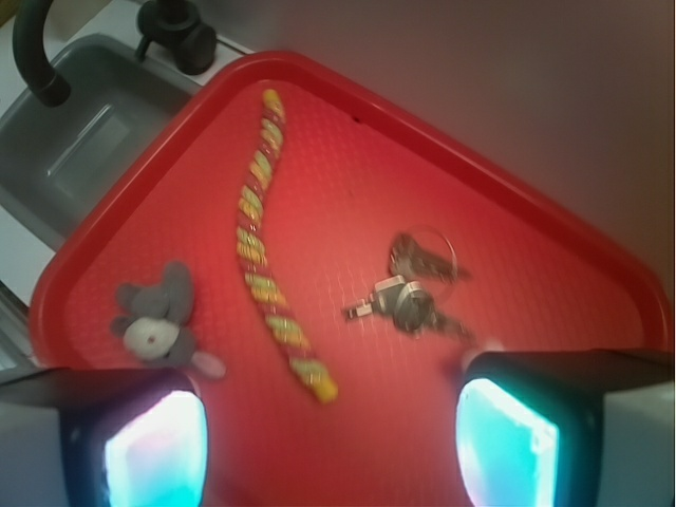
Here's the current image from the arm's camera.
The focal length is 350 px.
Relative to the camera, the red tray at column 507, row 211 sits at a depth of 0.269 meters.
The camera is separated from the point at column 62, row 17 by 0.320 meters.
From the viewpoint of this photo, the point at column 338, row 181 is 0.273 meters away.
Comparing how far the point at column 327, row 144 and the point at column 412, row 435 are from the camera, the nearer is the point at column 412, row 435.
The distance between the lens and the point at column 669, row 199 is 0.208 meters.
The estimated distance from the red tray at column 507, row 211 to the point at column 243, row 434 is 0.253 meters.
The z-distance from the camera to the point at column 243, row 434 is 0.224 meters.
